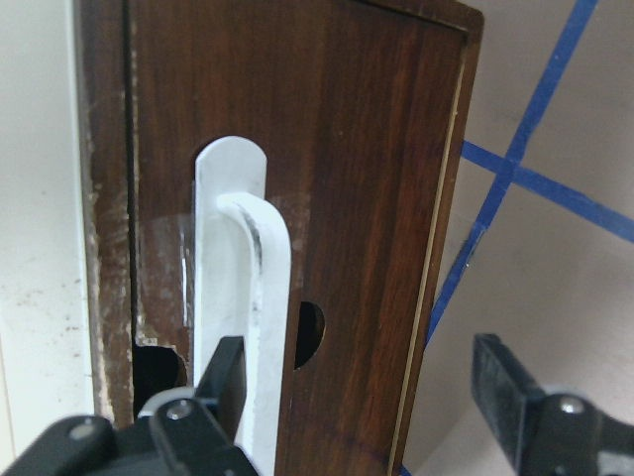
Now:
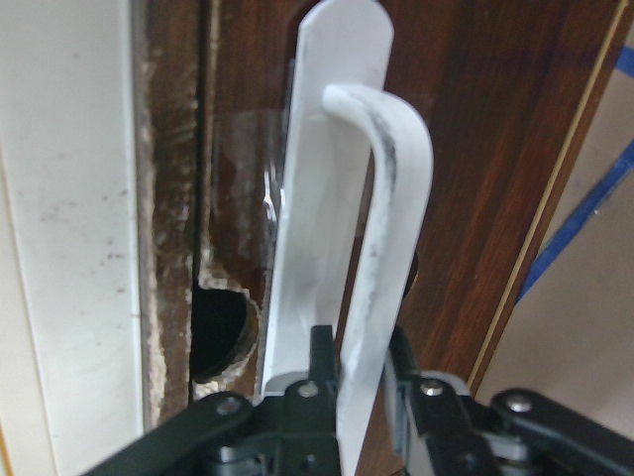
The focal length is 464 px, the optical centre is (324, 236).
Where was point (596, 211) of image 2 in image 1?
[467, 265]
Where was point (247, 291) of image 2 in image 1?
[174, 346]
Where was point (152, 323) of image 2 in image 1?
[101, 379]
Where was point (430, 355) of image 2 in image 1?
[352, 398]
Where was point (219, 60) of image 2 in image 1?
[141, 187]
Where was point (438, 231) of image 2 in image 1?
[336, 291]
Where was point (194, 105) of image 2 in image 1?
[126, 217]
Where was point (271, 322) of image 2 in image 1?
[196, 371]
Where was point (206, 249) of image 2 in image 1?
[139, 315]
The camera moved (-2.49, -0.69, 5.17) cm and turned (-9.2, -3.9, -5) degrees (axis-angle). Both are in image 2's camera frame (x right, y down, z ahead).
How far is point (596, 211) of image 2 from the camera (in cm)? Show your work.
In image 1: (467, 265)
Lens distortion: small
Corrected for the turn = (467, 265) rotated by (9.2, 3.9, 5) degrees = (503, 204)
Shift in x = 503 - 596 = -93 px
Pixels from centre = 503 - 324 = 179 px
Depth = (focal length * move right - pixels from centre * move ahead) / shift = (464 * (-2.49) - 179 * 5.17) / (-93) = (-1155.36 - 925.43) / (-93) = -2080.79 / (-93) = 22.4 cm
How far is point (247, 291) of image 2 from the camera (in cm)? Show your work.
In image 1: (174, 346)
Lens distortion: small
Corrected for the turn = (174, 346) rotated by (9.2, 3.9, 5) degrees = (206, 257)
Shift in x = 206 - 247 = -41 px
Pixels from centre = 206 - 324 = -118 px
Depth = (focal length * move right - pixels from centre * move ahead) / shift = (464 * (-2.49) - (-118) * 5.17) / (-41) = (-1155.36 - (-610.06)) / (-41) = -545.3 / (-41) = 13.3 cm
